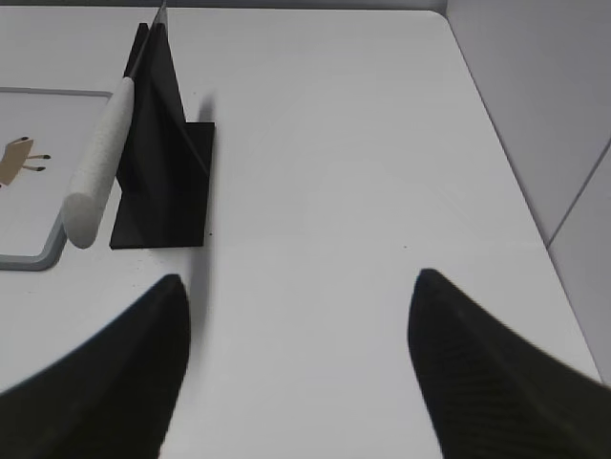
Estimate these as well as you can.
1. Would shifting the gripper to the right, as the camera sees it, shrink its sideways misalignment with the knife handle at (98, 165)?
No.
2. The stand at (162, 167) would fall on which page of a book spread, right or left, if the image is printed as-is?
Left.
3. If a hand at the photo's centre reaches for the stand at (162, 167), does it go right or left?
Left.
